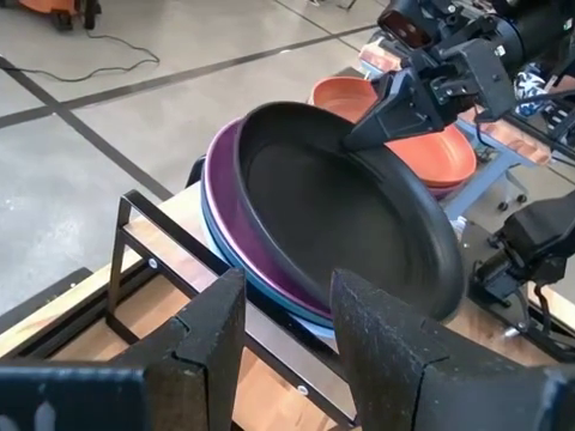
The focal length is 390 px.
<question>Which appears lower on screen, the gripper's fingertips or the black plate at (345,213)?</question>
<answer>the gripper's fingertips</answer>
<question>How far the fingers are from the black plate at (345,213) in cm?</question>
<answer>22.3 centimeters</answer>
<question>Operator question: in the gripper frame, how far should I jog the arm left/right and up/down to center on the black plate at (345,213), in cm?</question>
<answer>right by 6.1 centimeters; down by 5.1 centimeters</answer>
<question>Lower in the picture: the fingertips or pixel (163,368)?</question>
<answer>pixel (163,368)</answer>
